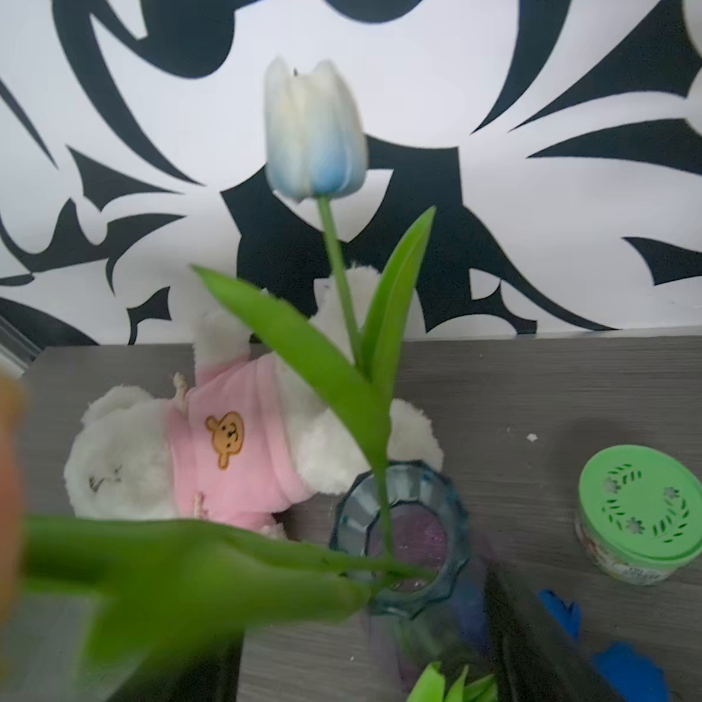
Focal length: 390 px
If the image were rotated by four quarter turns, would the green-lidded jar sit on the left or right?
right
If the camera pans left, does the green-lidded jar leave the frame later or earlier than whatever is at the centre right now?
earlier
